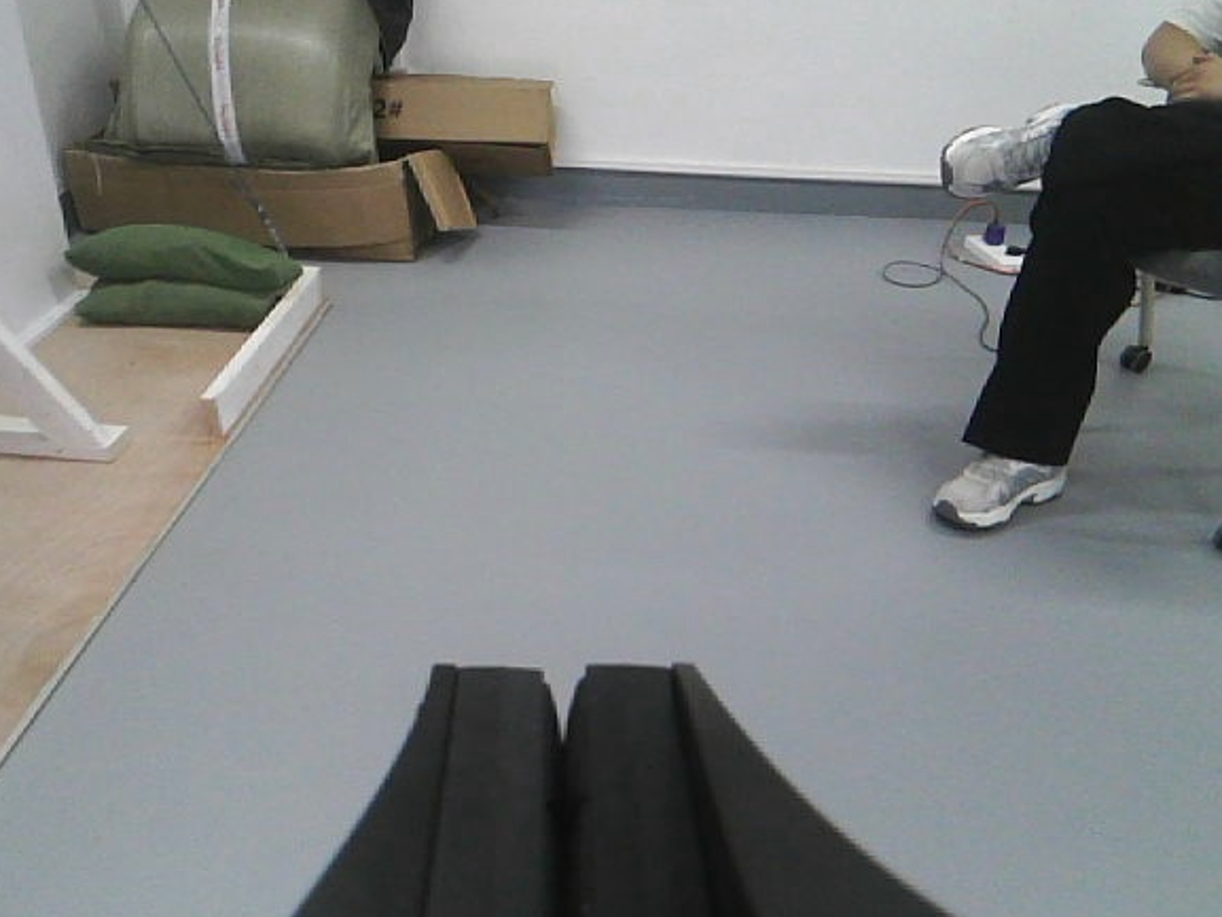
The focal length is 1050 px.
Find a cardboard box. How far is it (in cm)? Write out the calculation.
Location: (490, 121)
Edge pixels: (463, 77), (463, 172)
Size in pixels = 172 - 77 = 95 px
Real size ≈ 24.9 cm
Distance = focal length · real size / size in pixels = 1050 · 24.9 / 95 = 275.2 cm
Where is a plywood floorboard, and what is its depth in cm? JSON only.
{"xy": [9, 551], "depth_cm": 165.3}
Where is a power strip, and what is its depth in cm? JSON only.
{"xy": [990, 255], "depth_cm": 284.1}
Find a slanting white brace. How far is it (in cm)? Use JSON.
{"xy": [58, 428], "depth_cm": 185.2}
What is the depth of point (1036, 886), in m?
1.185
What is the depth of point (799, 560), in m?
1.698
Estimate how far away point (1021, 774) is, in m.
1.324
